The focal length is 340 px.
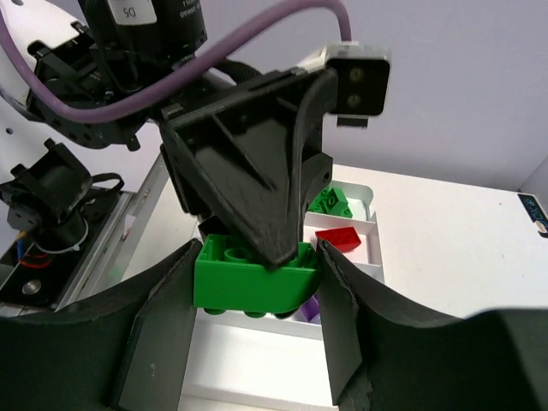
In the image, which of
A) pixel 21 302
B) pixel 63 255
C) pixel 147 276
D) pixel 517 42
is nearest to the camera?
pixel 147 276

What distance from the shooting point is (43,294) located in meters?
0.406

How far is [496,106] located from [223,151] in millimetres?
614

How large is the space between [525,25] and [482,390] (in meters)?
0.640

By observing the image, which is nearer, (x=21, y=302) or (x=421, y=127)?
(x=21, y=302)

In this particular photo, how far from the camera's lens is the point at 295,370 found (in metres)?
0.387

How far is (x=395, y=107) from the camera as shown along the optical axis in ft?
1.974

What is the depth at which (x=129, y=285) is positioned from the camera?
93 mm

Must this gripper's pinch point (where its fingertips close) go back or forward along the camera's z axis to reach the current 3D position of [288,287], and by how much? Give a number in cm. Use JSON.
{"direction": "back", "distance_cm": 2.3}

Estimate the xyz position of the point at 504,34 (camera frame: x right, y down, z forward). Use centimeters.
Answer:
(34.7, -26.5, 49.9)

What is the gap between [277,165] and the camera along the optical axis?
0.150 metres

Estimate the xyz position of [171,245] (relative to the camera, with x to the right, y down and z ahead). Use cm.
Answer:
(-14.9, 5.1, 48.8)

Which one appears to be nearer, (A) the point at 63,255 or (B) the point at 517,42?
(A) the point at 63,255

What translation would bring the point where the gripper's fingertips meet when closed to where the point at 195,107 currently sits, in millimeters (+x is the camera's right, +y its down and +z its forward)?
(-31, -65, 9)

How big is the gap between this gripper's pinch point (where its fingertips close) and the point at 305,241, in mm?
369

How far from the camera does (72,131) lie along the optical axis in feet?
0.839

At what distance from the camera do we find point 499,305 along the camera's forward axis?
47.8cm

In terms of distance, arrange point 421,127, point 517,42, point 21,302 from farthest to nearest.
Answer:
point 421,127 > point 517,42 > point 21,302

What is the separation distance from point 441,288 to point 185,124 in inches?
18.39

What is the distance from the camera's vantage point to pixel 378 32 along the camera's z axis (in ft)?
1.689

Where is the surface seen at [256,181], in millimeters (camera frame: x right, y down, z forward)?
(-8, -12, 142)

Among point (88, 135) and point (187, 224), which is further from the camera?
point (187, 224)

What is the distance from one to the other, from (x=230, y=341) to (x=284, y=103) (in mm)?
317

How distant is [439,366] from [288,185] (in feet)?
0.339

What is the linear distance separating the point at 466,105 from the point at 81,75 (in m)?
0.599

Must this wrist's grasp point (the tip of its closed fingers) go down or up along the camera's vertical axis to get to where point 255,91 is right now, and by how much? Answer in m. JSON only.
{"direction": "up", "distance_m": 0.076}

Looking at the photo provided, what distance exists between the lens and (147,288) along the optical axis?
9.1 cm
